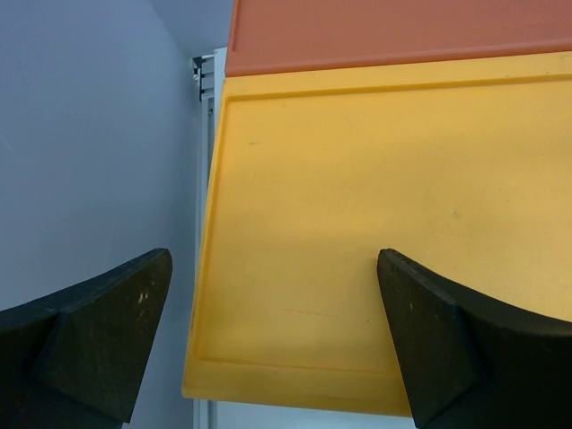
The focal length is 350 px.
Please tell me the depth of the point at (390, 188) as seen from the camera. No need to be exact.

About 16 centimeters.

What depth does the camera see the point at (314, 234) at? No need to be exact.

About 16 centimeters.

Do you think the point at (90, 111) or the point at (285, 87) is closer to the camera?

The point at (285, 87).

Is the point at (61, 14) in front of the point at (53, 376), as seen from the camera? True or false?

False.

Estimate how far from the lens the point at (101, 145) is. No need to be exact.

About 31 centimeters.

